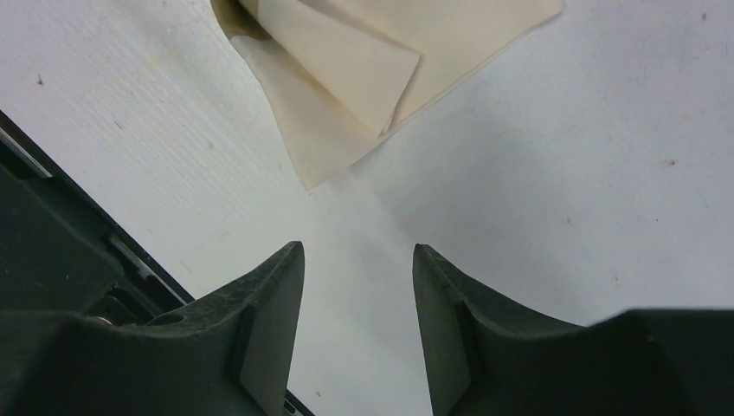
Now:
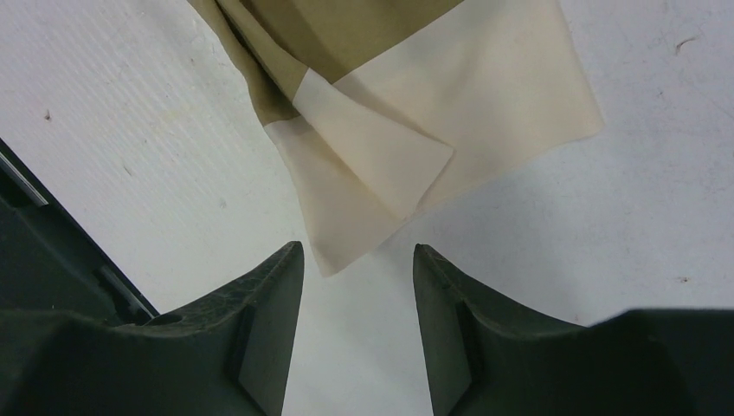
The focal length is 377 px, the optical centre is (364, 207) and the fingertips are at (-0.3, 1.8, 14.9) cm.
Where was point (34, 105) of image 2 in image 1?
[26, 71]
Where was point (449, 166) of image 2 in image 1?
[417, 73]
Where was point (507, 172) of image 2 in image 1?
[477, 70]
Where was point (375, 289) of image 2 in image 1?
[364, 215]
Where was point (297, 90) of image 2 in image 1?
[258, 5]
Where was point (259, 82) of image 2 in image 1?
[224, 4]
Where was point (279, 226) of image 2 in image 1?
[265, 161]
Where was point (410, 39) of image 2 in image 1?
out of view
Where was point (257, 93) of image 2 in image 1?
[222, 11]
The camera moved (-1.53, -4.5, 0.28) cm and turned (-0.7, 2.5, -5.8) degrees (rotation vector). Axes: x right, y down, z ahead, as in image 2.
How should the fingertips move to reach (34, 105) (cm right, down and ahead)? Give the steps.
In image 1: (26, 71)
Lens distortion: small
Without the rotation = (26, 71) rotated by (0.7, -2.5, 5.8) degrees = (10, 24)
Shift in y = 24 − 105 = -81 px
Pixels from centre = 24 − 207 = -183 px
Depth = (focal length × move down − pixels from centre × move ahead) / shift = (377 × (-4.5) − (-183) × 0.28) / (-81) = (-1696.5 − (-51.24)) / (-81) = -1645.26 / (-81) = 20.3 cm
Right of the camera ≈ -18.1 cm
Down from the camera ≈ -5.6 cm
From the fingertips = (right, down, depth) − fingertips = (-18.1, -5.6, 20.3) − (-0.3, 1.8, 14.9) = (-17.8, -7.4, 5.4) cm
Between the fingers? no
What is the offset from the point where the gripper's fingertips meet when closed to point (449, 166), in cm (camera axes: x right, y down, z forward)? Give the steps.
In image 1: (417, 73)
Lens distortion: small
Without the rotation = (417, 73) rotated by (0.7, -2.5, 5.8) degrees = (414, 74)
Shift in y = 74 − 166 = -92 px
Pixels from centre = 74 − 207 = -133 px
Depth = (focal length × move down − pixels from centre × move ahead) / shift = (377 × (-4.5) − (-133) × 0.28) / (-92) = (-1696.5 − (-37.24)) / (-92) = -1659.26 / (-92) = 18.0 cm
Right of the camera = (x − centre x) × depth / focal length = (449 − 364) × 18.0 / 377 = 4.1 cm
Down from the camera = (y − centre y) × depth / focal length = (166 − 207) × 18.0 / 377 = -2.0 cm
From the fingertips = (right, down, depth) − fingertips = (4.1, -2.0, 18.0) − (-0.3, 1.8, 14.9) = (4.4, -3.8, 3.1) cm
Between the fingers? no
